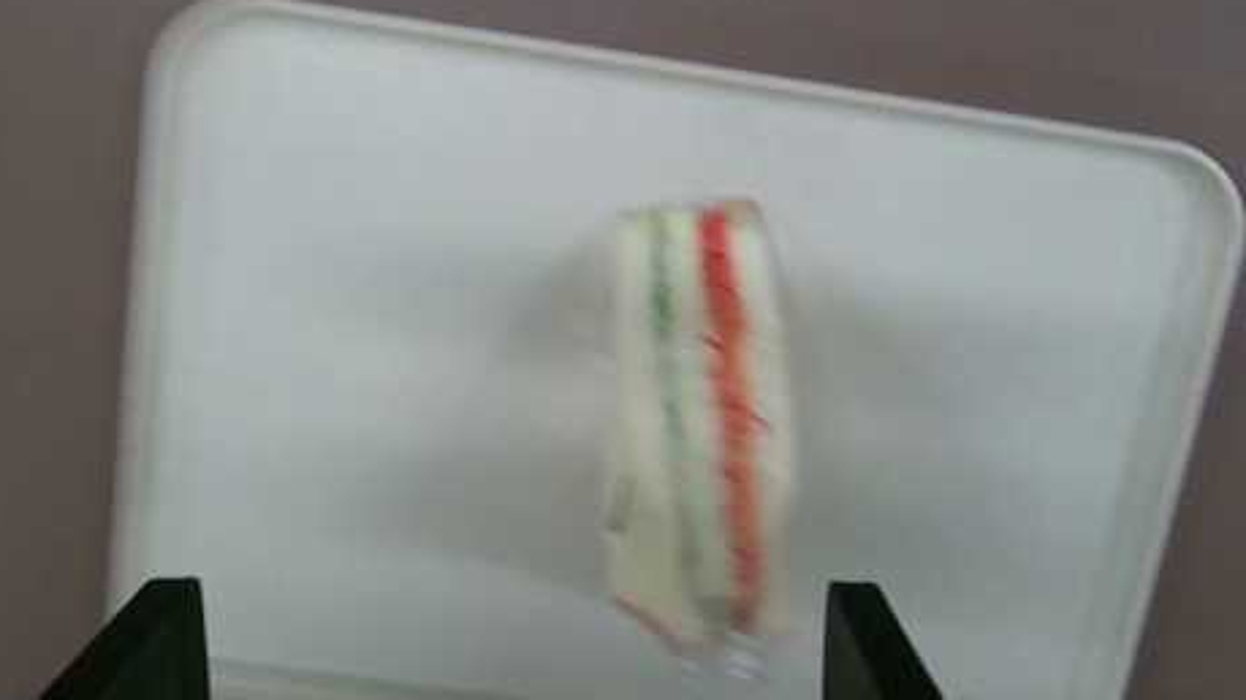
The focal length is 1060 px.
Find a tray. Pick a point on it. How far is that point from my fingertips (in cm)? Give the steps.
Where the fingertips would meet: at (524, 595), depth ≈ 16.3 cm
Tray: at (351, 299), depth ≈ 37.3 cm
Ahead = object depth - fingertip depth = 37.3 - 16.3 = 21.0 cm
Right of the fingertips ≈ -7.7 cm
Down from the fingertips ≈ -3.8 cm
Distance = sqrt(ahead^2 + right^2 + down^2) = sqrt(21.0^2 + (-7.7)^2 + (-3.8)^2) = 22.7 cm
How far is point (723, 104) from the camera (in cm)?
36.2
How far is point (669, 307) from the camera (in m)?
0.374
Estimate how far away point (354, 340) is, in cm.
37.5
